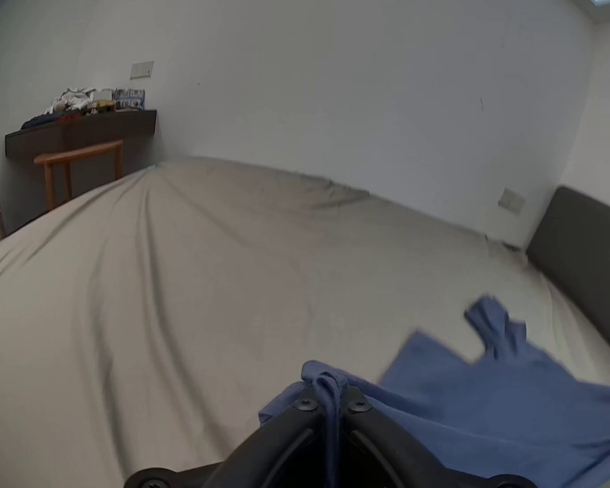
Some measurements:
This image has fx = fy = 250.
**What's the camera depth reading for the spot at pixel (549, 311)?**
Roughly 45.4 cm.

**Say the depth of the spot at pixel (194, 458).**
Roughly 14.1 cm.

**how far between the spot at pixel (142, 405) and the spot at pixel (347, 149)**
Roughly 121.1 cm.

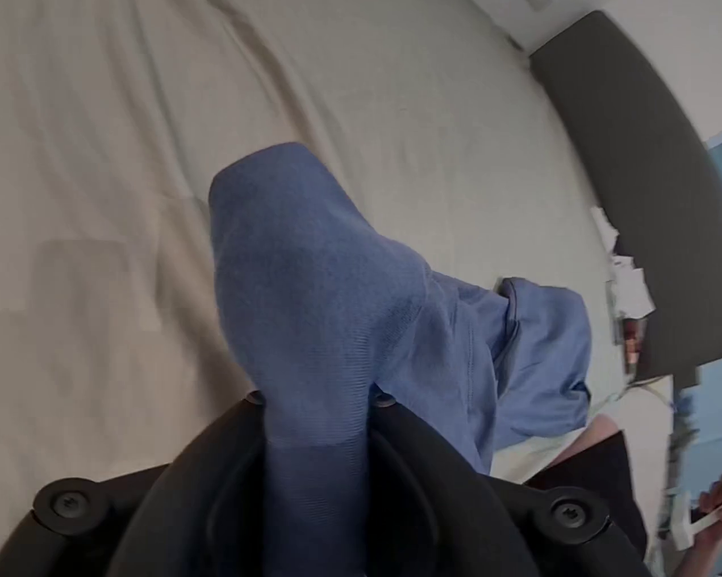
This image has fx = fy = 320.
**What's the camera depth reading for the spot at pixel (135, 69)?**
Roughly 14.3 cm.

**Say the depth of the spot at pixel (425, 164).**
Roughly 29.1 cm.

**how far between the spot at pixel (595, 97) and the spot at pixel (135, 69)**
Roughly 154.1 cm.

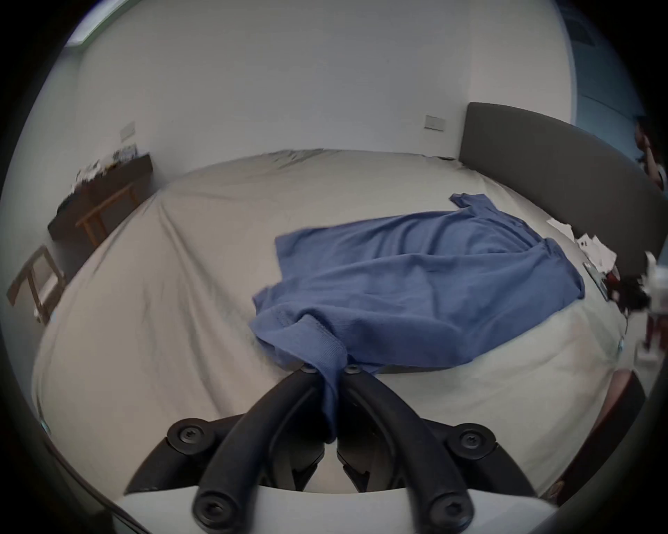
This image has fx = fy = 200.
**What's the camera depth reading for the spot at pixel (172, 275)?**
Roughly 27.7 cm.

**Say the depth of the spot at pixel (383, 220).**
Roughly 37.4 cm.

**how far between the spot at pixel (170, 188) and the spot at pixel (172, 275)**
Roughly 84.8 cm.

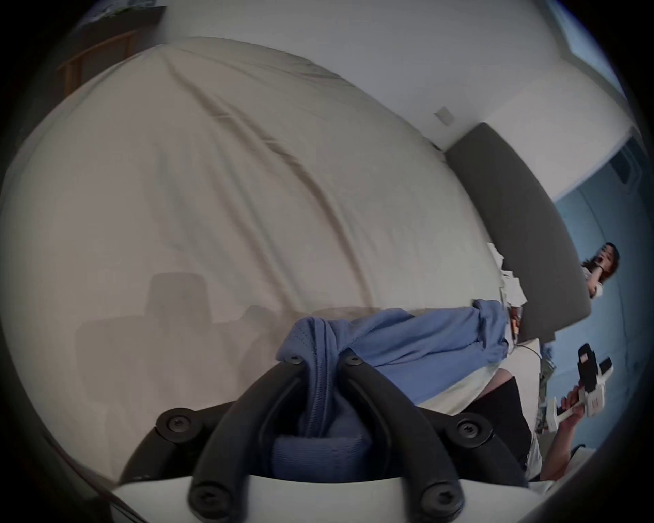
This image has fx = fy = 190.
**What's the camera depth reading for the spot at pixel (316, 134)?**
Roughly 29.6 cm.

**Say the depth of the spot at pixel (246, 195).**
Roughly 18.7 cm.

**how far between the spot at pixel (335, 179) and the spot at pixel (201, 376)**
Roughly 28.5 cm.

